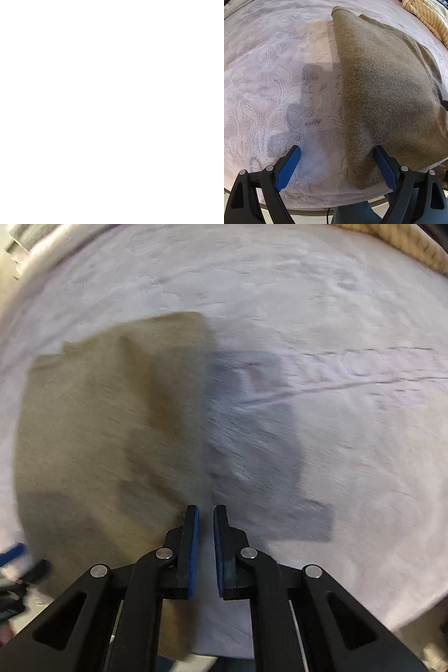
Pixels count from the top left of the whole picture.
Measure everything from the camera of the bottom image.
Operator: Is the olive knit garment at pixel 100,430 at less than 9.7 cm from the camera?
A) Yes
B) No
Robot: B)
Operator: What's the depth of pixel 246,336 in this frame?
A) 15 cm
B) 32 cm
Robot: A)
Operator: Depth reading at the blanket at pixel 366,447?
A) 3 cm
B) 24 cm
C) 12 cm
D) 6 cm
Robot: C)
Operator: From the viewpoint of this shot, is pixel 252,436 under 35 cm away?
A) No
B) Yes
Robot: B)
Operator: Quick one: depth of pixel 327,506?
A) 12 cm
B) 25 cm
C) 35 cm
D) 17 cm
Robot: A)
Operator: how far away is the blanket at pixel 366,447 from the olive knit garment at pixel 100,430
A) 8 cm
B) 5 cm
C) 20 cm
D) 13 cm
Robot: C)
